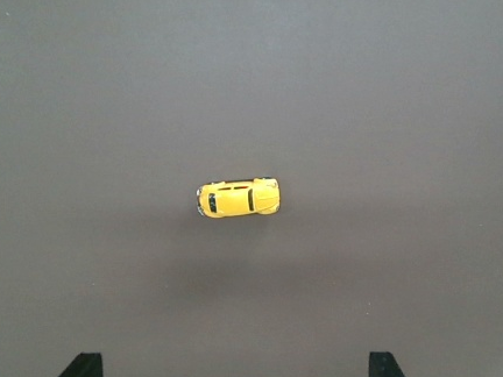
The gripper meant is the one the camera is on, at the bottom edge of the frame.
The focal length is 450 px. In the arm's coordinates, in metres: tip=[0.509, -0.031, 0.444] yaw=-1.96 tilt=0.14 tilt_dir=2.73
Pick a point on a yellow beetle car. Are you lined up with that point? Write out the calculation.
Yellow beetle car: at (232, 198)
Where the gripper would land: (258, 160)
Offset right in the image ≈ -0.033 m
Offset up in the image ≈ -0.043 m
Image right, in the arm's axes = (cos(yaw), sin(yaw)) = (cos(-1.96), sin(-1.96)) = (-0.379, -0.925)
Image up, in the arm's axes = (-sin(yaw), cos(yaw)) = (0.925, -0.379)
Move = offset right × image right + offset up × image up = -0.033 × (-0.379, -0.925) + (-0.043) × (0.925, -0.379) = (-0.027, 0.047) m
New position = tip + move = (0.509, -0.031) + (-0.027, 0.047) = (0.482, 0.016) m
Distance to move = √((-0.027)² + 0.047²) = 0.054 m
Lined up (within 0.02 m)? 0.054 ≥ 0.02, so no
